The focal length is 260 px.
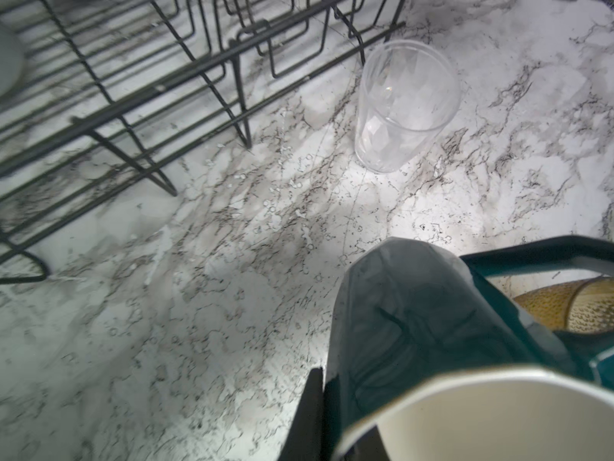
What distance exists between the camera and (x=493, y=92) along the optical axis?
27.4 cm

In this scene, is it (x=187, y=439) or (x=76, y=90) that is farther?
(x=76, y=90)

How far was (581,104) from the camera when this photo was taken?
27.7cm

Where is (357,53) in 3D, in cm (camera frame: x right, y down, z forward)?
(5.5, -17.6, 27.4)

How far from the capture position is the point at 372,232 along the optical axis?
0.760 ft

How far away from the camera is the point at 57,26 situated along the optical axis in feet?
0.816

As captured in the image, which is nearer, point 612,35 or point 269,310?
point 269,310

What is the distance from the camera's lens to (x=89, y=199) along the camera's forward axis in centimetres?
22.9

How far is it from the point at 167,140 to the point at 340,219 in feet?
0.552

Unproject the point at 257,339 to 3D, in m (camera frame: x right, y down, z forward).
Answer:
(-0.038, 0.081, 0.208)

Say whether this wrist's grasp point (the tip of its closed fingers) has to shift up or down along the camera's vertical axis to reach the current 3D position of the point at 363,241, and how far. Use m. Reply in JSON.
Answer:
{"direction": "up", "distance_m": 0.042}

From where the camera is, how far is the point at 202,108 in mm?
251

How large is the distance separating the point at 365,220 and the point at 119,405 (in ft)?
0.760

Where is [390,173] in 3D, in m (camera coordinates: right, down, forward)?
(0.083, -0.051, 0.246)

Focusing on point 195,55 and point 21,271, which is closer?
point 21,271

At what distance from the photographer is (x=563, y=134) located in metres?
0.266

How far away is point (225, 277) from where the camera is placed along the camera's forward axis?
0.218 meters

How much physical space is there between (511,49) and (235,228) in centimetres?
36.8

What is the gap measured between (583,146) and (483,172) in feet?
0.433

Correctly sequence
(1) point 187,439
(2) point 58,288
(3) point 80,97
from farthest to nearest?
(3) point 80,97
(2) point 58,288
(1) point 187,439

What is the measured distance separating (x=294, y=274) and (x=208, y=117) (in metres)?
0.158

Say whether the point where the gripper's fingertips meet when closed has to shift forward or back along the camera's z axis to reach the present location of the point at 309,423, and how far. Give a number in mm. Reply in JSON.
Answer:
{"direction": "back", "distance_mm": 25}

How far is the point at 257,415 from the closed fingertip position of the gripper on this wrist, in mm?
136

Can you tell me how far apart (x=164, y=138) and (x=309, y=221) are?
5.86 inches

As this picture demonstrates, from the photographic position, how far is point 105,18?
0.873 feet

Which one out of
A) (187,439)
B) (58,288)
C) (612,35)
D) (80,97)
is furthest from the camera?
(612,35)

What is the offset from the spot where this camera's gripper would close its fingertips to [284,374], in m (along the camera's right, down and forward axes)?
(-0.024, 0.054, 0.109)
